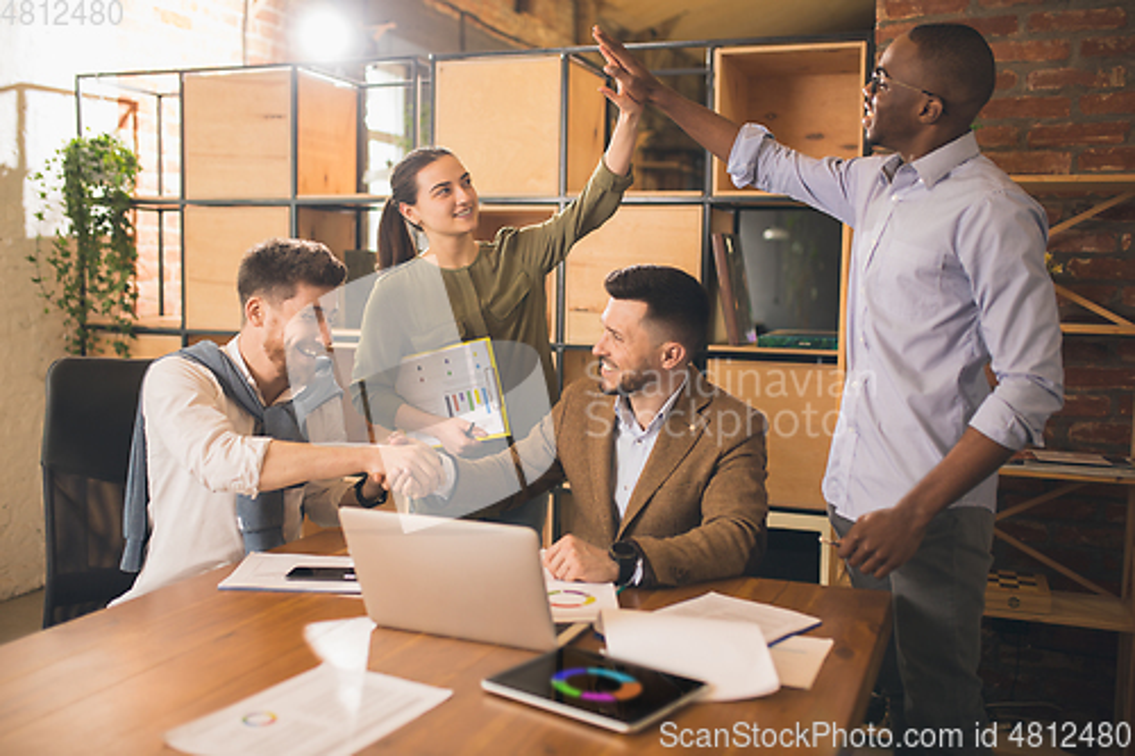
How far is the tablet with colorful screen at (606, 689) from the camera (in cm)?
101.8
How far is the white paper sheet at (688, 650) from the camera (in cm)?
110.4
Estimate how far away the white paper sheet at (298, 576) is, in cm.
150.2
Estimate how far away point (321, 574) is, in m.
1.486
